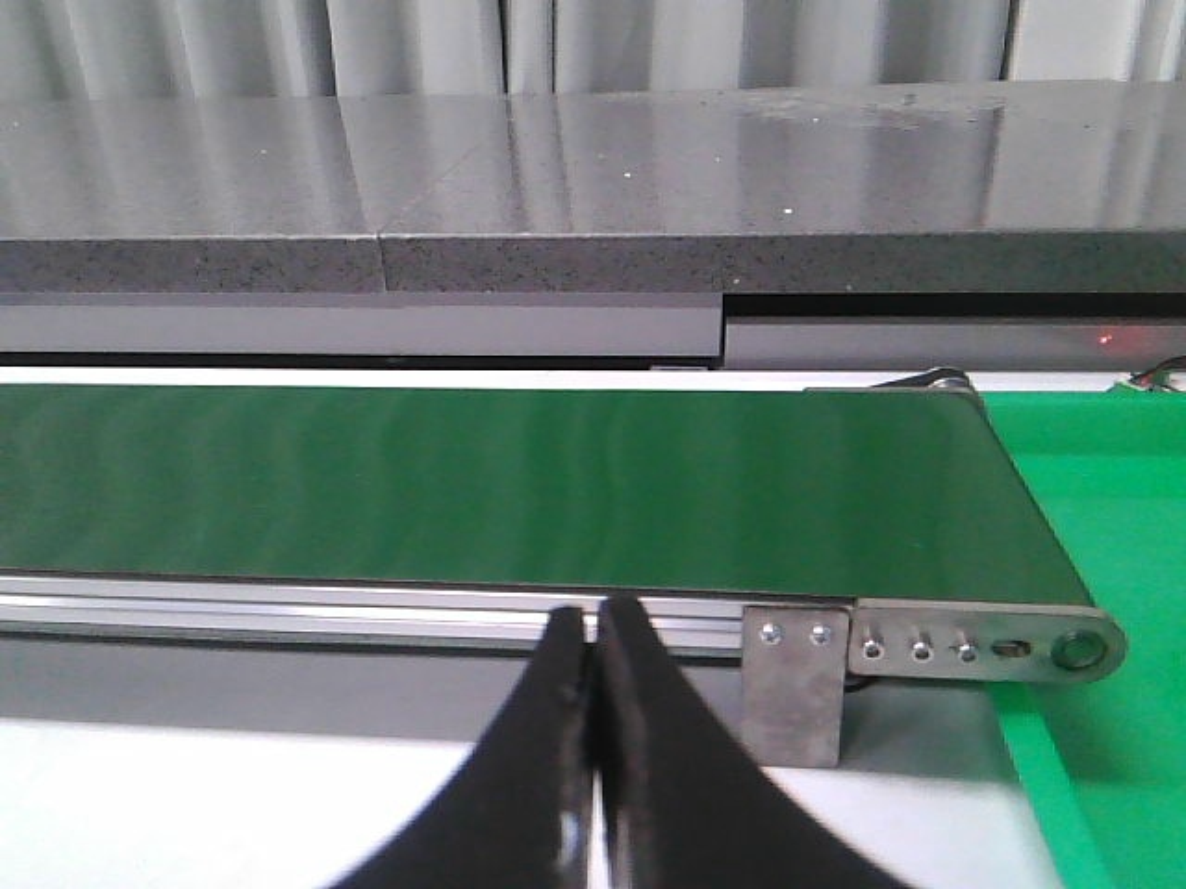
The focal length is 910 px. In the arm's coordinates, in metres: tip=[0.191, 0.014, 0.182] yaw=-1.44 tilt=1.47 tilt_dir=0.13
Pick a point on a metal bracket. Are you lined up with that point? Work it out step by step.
Metal bracket: pixel (797, 684)
Going straight down, the gripper lands: below the picture
Gap right in the picture: about 0.062 m
Gap up in the picture: about 0.142 m
Picture right, in the arm's axes = (cos(yaw), sin(yaw)) = (cos(-1.44), sin(-1.44)) = (0.130, -0.991)
Picture up, in the arm's axes = (-sin(yaw), cos(yaw)) = (0.991, 0.130)
Move = gap right * picture right + gap up * picture up = 0.062 * (0.130, -0.991) + 0.142 * (0.991, 0.130) = (0.149, -0.043) m
Target = tip + move = (0.191, 0.014) + (0.149, -0.043) = (0.340, -0.029) m
Length of the move = sqrt(0.149^2 + (-0.043)^2) = 0.155 m
Lined up (within 0.02 m)? 0.155 >= 0.02, so no
